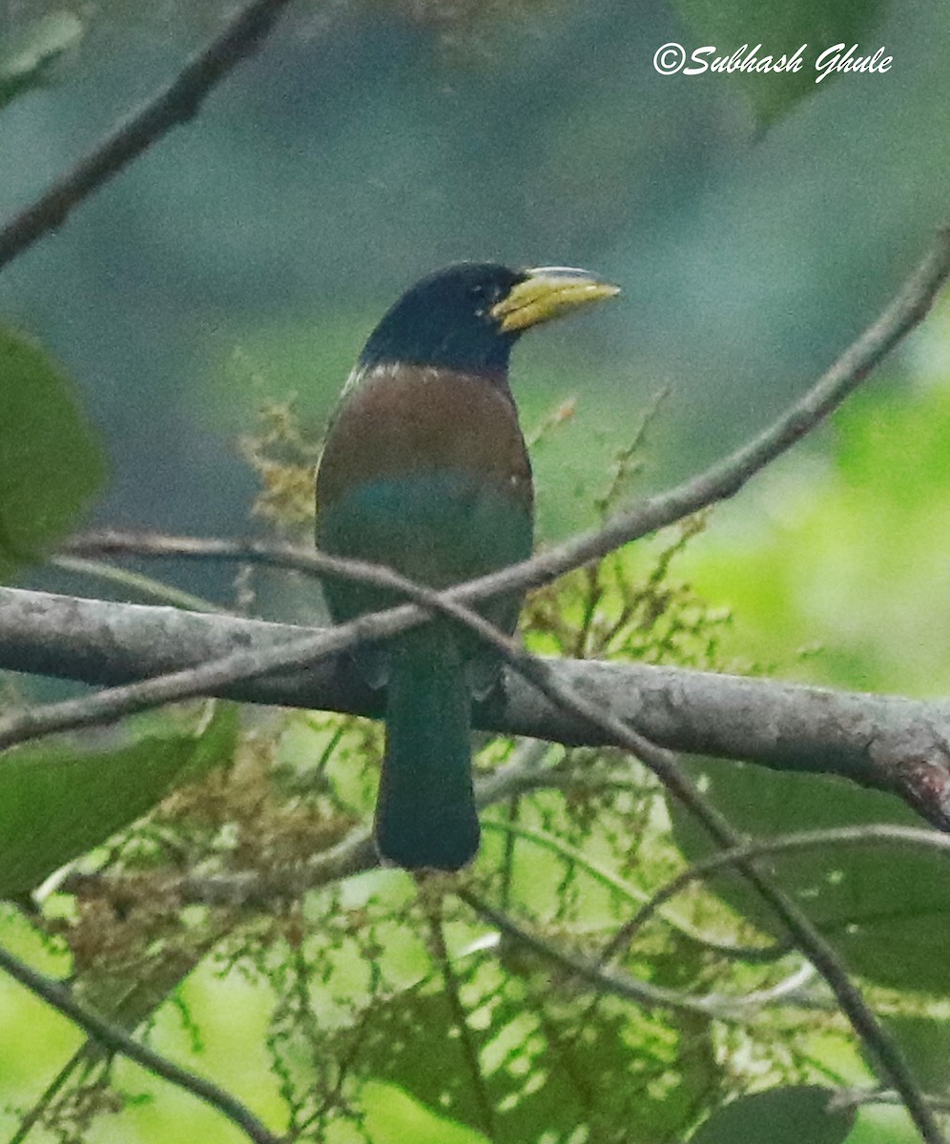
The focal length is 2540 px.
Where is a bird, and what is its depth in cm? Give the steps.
Pixel: (435, 522)
Opposite edges: (402, 866), (463, 262)
Size in pixels = √((463 − 402)² + (866 − 262)²) = 607 px
Physical size ≈ 29.5 cm
Distance = focal length × physical size ÷ size in pixels = 2540 × 29.5 ÷ 607 = 123.4 cm
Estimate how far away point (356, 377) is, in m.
1.29
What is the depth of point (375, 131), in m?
1.34
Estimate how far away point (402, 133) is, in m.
1.34
